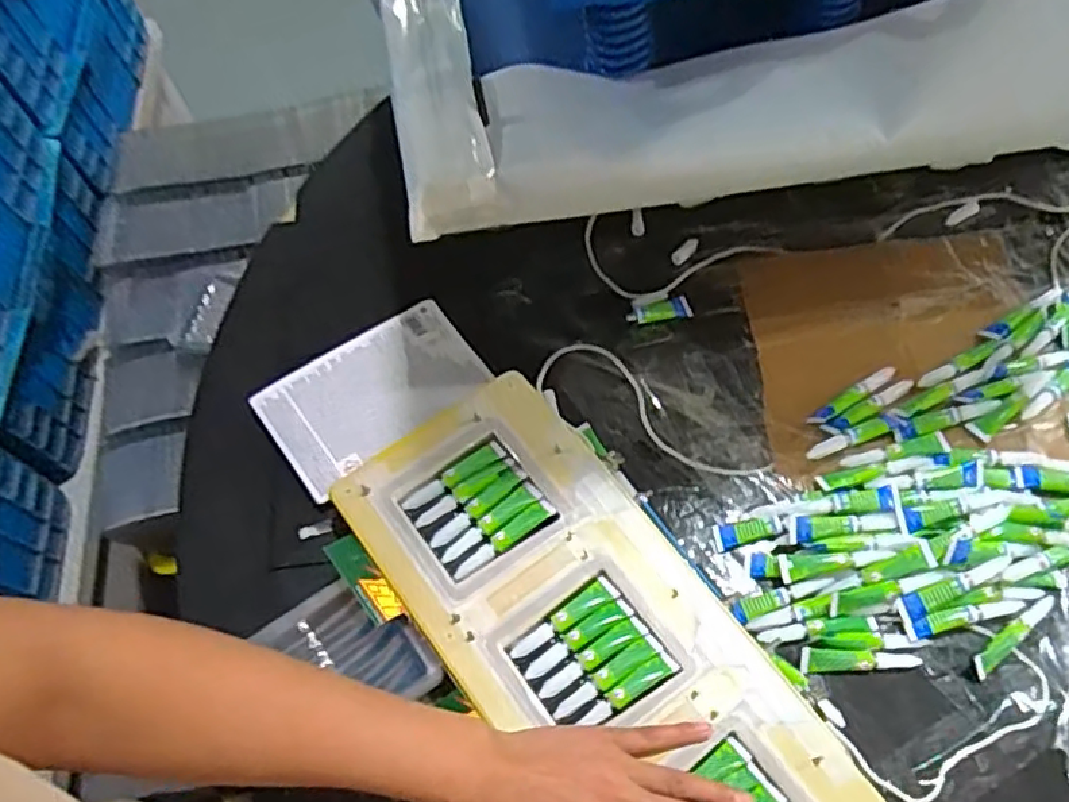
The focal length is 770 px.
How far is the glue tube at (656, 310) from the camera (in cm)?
64.0
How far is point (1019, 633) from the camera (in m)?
0.53
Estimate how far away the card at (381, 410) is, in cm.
61.0
